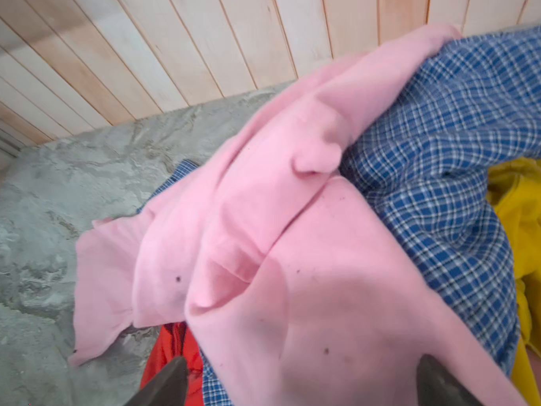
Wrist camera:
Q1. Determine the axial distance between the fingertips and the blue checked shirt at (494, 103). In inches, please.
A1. 3.8 inches

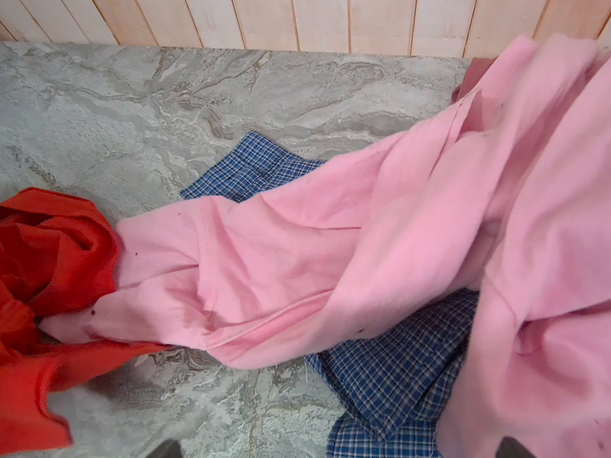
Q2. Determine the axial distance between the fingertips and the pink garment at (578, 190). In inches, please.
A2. 2.3 inches

